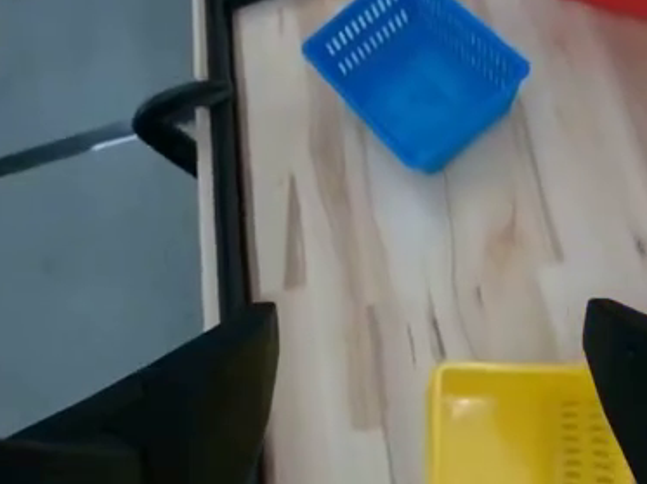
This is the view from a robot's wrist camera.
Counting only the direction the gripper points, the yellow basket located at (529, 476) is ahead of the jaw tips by nineteen centimetres.
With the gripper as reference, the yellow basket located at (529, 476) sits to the right.
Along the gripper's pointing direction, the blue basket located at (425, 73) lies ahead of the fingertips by forty centimetres.
